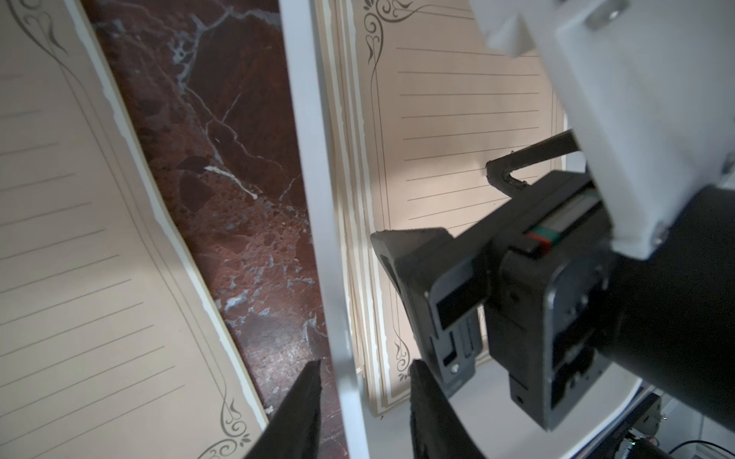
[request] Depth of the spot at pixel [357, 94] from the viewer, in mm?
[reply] 145 mm or so.
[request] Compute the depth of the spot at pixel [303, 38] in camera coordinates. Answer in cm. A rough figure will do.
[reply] Roughly 7 cm from the viewpoint.
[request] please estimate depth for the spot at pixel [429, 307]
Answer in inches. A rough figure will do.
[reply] 3 in or so.
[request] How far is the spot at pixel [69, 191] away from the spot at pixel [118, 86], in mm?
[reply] About 47 mm, straight-line.
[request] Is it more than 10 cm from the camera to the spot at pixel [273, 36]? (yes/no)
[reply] Yes
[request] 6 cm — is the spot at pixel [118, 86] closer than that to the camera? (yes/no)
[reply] No
